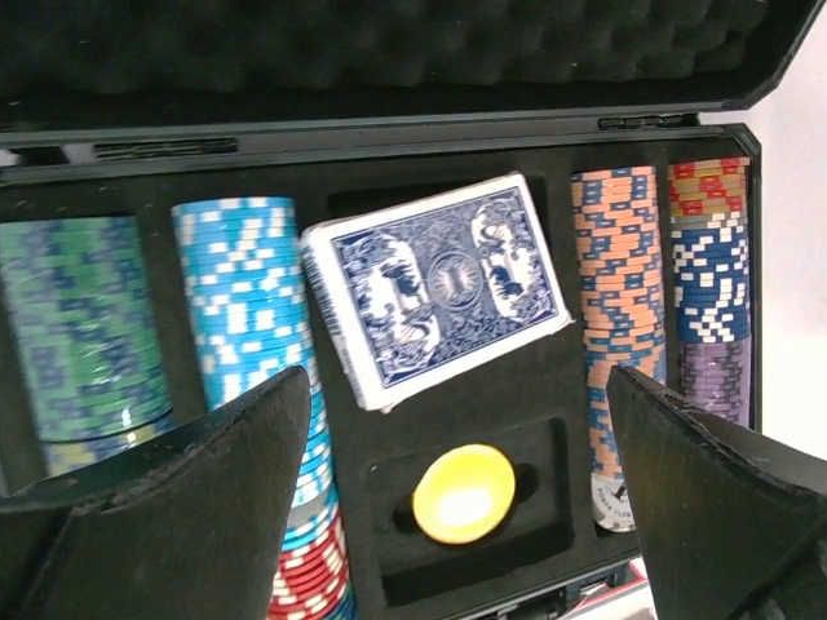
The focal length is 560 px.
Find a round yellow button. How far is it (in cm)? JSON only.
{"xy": [464, 491], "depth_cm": 25.5}
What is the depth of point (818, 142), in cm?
35.2
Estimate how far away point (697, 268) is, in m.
0.254
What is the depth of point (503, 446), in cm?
25.7
